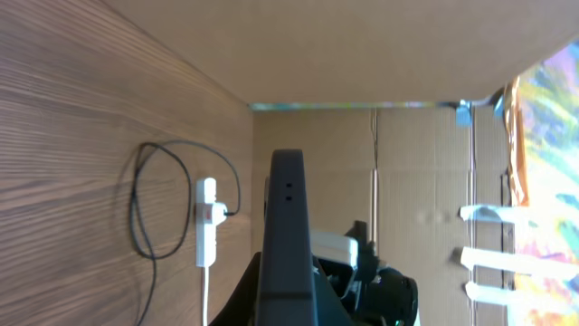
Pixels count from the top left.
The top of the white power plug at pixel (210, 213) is 53 mm above the table.
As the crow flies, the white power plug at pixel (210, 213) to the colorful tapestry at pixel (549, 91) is 1068 mm.
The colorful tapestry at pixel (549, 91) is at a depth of 902 mm.
